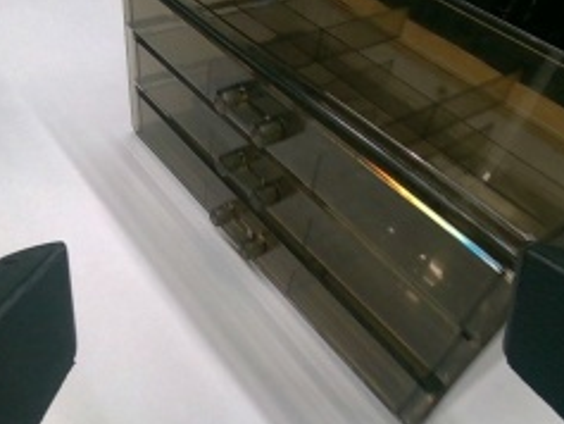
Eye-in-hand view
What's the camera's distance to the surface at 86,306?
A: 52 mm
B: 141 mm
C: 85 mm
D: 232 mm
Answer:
D: 232 mm
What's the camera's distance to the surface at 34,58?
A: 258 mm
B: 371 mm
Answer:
B: 371 mm
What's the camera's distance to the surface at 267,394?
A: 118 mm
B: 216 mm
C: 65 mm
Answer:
B: 216 mm
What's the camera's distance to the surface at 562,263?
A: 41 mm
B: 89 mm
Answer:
B: 89 mm
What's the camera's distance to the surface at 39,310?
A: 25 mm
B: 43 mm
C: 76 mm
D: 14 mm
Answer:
C: 76 mm
